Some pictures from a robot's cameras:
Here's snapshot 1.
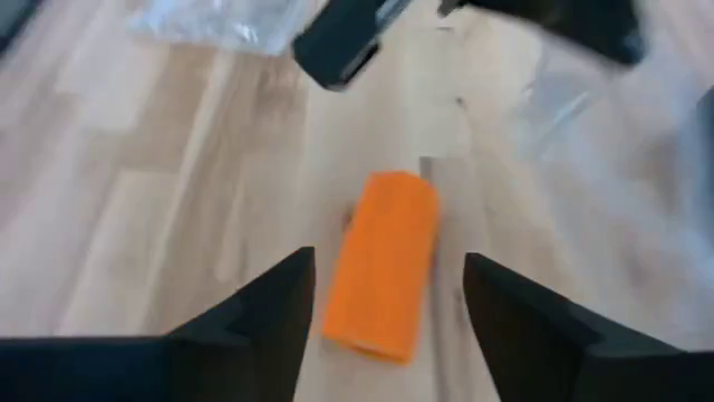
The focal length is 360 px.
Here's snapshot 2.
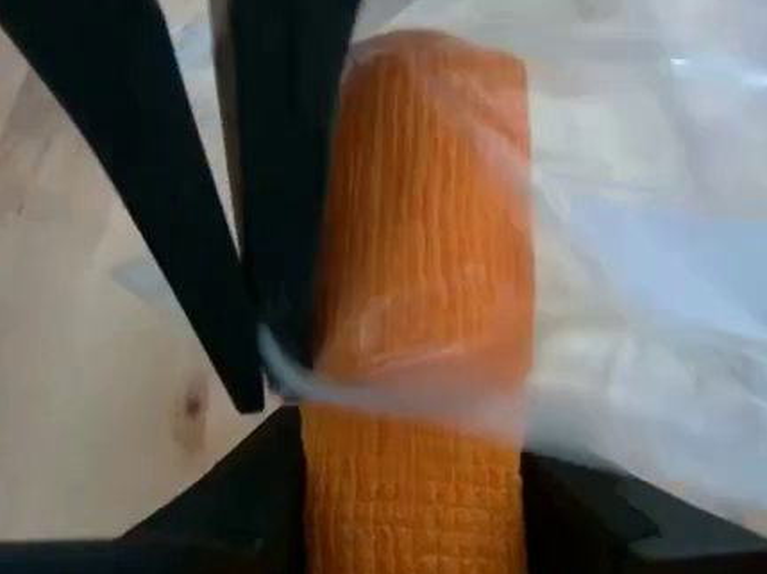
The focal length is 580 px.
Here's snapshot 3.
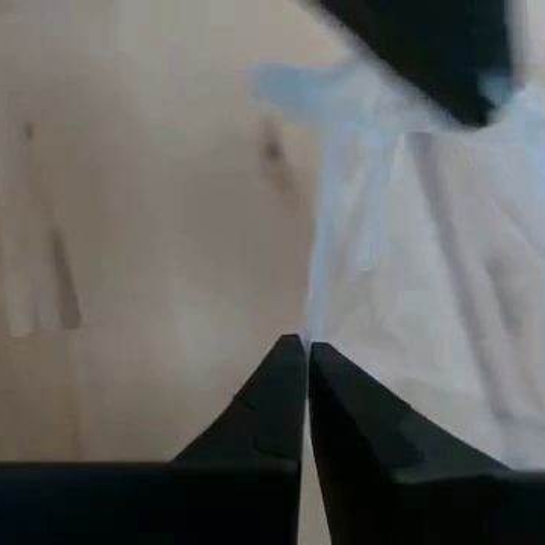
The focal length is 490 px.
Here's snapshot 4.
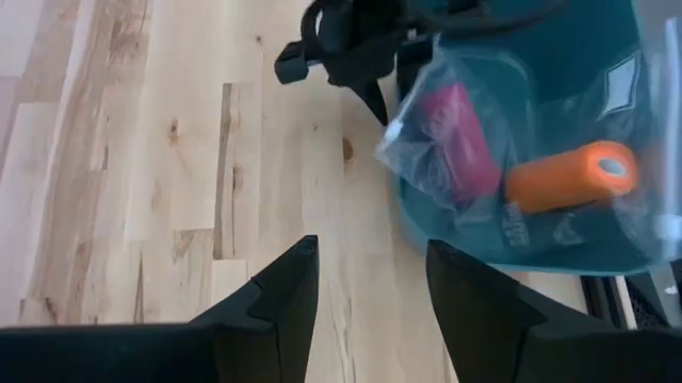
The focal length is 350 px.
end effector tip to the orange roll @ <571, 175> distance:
24.4 centimetres.
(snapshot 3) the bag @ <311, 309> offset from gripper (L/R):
0.4 centimetres to the right.
